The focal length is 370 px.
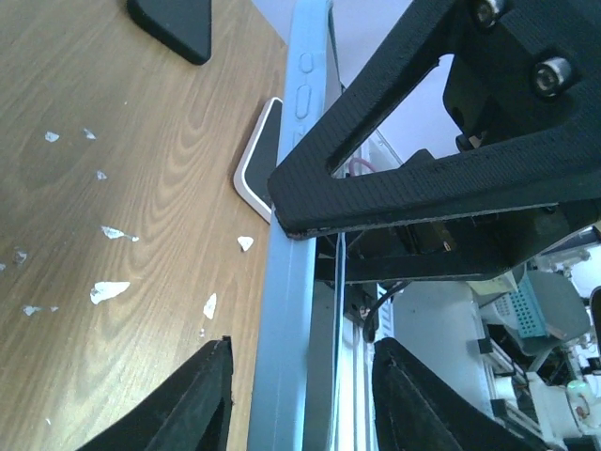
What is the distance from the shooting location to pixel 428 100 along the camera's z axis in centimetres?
62.6

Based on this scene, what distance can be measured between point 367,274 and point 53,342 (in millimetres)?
150

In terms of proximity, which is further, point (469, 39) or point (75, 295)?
point (75, 295)

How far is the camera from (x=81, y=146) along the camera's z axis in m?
0.216

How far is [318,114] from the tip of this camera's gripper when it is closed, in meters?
0.064

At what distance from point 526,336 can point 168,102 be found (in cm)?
139.3

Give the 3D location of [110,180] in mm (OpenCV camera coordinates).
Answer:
(-115, -30, 223)

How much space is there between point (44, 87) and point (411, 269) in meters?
0.224

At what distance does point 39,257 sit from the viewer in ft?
0.587

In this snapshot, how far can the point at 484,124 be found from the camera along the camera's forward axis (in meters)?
0.126

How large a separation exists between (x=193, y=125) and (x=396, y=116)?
0.459 m

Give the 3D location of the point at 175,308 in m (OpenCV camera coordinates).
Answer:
(-0.077, 0.049, 0.229)

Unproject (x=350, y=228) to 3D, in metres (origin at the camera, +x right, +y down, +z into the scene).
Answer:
(0.012, 0.000, 0.084)

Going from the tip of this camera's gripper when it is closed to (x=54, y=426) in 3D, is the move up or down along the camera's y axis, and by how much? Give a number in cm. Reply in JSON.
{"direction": "down", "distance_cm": 5.3}

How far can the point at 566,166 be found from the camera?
66 mm

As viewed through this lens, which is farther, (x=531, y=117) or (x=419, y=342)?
(x=419, y=342)

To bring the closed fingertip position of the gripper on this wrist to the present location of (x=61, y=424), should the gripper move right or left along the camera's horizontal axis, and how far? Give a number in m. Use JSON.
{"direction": "left", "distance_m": 0.107}

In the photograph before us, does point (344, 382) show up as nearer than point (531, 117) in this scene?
No

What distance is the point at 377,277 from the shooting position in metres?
0.158

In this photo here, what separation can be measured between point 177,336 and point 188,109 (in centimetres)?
18.1

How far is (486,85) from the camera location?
0.293 ft

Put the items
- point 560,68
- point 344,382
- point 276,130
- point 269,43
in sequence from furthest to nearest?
point 269,43
point 276,130
point 344,382
point 560,68

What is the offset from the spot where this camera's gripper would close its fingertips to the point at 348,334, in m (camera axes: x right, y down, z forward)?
(0.050, 0.074, 0.281)

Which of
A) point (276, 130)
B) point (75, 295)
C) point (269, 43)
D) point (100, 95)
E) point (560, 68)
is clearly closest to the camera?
point (560, 68)

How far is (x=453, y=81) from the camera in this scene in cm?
12.9

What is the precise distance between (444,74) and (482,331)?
21.49 inches

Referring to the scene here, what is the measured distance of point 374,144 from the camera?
63.8 centimetres
